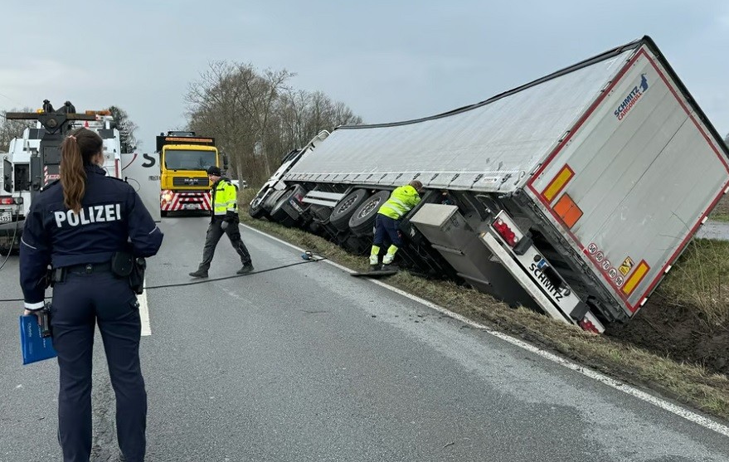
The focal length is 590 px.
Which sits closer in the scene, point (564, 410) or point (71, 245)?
point (71, 245)

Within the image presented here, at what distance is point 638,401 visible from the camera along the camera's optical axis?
13.4 ft

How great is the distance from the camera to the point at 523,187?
6107mm

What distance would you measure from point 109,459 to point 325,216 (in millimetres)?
10316

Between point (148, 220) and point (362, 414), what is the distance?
1.90 m

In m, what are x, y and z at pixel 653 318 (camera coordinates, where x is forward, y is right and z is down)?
(7.30, 3.62, 1.10)

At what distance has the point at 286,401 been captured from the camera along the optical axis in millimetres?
4198

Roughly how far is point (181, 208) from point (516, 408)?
821 inches

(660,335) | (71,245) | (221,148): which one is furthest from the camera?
(221,148)

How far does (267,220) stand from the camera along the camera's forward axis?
19234 millimetres

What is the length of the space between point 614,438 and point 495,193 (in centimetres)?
364

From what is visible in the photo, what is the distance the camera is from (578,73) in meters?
7.47

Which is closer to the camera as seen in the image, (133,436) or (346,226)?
(133,436)

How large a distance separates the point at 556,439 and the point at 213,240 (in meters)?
7.01

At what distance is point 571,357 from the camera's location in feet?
16.9

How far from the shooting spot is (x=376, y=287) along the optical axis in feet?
27.7

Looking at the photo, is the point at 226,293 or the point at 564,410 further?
the point at 226,293

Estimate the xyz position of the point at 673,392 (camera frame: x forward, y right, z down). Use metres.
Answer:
(4.24, 2.25, 1.18)

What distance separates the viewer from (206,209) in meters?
23.9

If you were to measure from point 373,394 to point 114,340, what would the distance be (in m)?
1.92

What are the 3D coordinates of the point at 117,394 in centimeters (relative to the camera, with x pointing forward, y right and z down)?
(319, -133, 88)

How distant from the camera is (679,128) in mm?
6675

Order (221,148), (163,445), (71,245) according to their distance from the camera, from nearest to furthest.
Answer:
(71,245) < (163,445) < (221,148)
